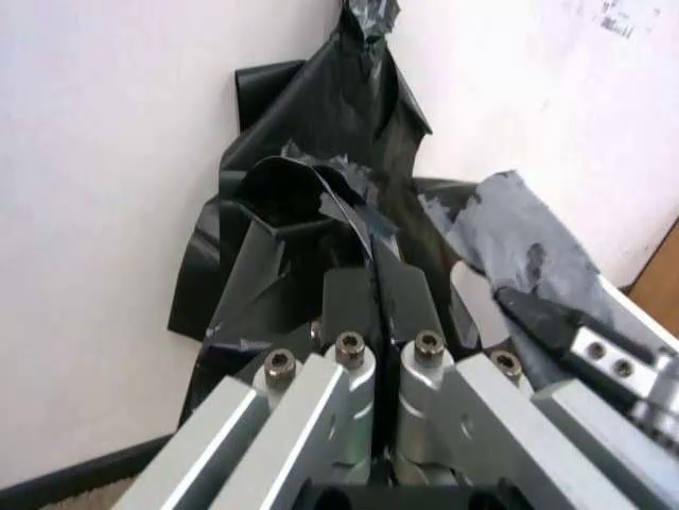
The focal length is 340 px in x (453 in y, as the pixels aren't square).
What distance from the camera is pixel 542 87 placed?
0.625 m

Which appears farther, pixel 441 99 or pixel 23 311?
pixel 441 99

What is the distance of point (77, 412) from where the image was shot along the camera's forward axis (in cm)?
47.6

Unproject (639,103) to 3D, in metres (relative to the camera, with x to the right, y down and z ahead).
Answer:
(0.725, -0.276, 0.823)

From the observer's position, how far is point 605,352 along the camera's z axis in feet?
0.482

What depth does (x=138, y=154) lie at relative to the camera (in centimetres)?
35.8

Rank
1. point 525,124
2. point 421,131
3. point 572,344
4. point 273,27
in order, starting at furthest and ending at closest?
point 525,124 → point 421,131 → point 273,27 → point 572,344

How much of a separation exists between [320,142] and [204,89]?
132 millimetres

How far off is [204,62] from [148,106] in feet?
0.215

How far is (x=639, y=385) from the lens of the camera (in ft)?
0.456

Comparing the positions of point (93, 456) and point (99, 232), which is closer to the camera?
point (99, 232)

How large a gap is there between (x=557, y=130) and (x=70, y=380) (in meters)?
0.898

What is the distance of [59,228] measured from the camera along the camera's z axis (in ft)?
1.168

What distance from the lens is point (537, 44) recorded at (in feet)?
1.877

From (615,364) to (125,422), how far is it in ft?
1.981

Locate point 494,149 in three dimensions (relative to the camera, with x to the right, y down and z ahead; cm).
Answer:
(28.8, -14.7, 62.9)

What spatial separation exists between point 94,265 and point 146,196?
8.8cm

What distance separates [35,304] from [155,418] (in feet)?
0.767

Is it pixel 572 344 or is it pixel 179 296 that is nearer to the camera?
pixel 572 344

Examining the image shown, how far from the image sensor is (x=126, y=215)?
0.382 metres

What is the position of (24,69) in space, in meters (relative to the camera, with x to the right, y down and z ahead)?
(-0.264, -0.118, 0.288)

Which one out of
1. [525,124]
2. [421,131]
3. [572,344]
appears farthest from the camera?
[525,124]

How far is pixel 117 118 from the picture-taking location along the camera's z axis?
0.335 metres
